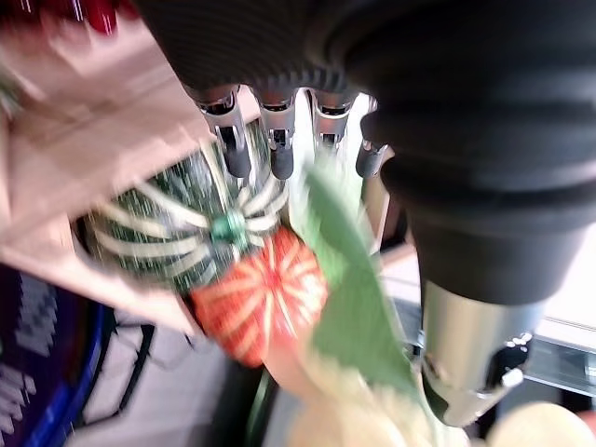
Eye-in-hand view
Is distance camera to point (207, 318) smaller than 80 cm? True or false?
True
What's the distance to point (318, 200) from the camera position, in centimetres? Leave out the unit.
16.2
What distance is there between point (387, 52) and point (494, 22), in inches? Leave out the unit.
0.6
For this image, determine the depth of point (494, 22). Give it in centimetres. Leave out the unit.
3.5
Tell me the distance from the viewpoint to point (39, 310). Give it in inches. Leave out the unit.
13.7
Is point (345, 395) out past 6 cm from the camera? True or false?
True
